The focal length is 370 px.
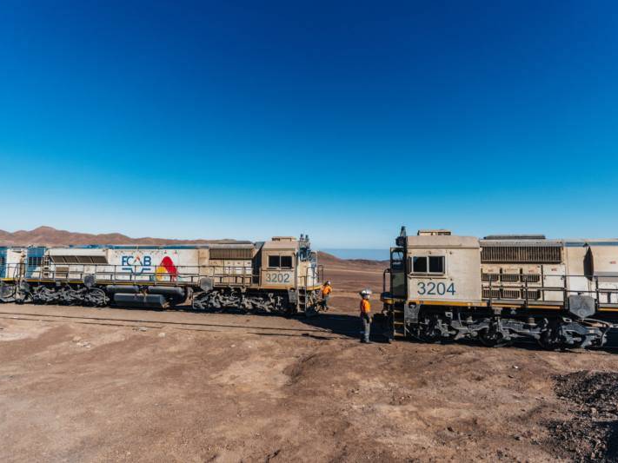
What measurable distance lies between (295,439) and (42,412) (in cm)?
523

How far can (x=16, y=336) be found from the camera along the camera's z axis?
1415 centimetres

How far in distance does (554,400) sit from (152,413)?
337 inches

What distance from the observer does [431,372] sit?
9.85m

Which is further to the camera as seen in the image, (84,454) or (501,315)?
(501,315)

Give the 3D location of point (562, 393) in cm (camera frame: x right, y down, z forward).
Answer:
(574, 369, 836)

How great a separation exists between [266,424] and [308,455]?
1.35 meters

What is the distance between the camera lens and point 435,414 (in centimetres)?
727

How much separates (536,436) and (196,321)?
15.0 meters

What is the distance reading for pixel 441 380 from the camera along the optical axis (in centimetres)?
928

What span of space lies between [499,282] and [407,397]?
682 centimetres

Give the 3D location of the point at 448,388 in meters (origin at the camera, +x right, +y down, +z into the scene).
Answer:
(3.32, 3.75, 8.73)

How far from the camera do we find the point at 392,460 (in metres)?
5.47

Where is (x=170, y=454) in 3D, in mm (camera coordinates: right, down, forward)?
(-2154, 3483, 5646)

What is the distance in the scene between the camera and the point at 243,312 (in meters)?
20.6

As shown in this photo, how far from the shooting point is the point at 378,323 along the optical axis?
15780 mm

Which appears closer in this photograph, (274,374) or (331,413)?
(331,413)

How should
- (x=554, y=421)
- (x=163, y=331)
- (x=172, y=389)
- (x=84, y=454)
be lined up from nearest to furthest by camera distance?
(x=84, y=454) → (x=554, y=421) → (x=172, y=389) → (x=163, y=331)

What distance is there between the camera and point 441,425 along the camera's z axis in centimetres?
678

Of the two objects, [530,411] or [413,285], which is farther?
[413,285]

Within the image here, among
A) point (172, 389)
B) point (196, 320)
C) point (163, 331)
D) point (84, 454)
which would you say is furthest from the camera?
point (196, 320)

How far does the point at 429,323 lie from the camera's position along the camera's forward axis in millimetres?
13114

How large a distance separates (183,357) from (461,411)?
8.24m
